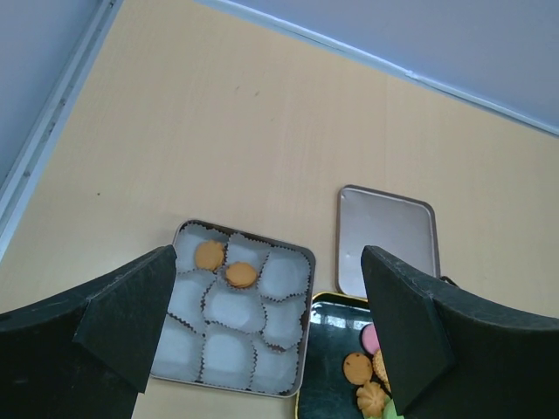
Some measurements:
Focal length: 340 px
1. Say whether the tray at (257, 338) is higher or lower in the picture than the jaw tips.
lower
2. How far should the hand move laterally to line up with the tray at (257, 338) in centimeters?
left by 2.5
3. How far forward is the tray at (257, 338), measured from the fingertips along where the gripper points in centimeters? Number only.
6.5
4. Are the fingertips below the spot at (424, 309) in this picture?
no
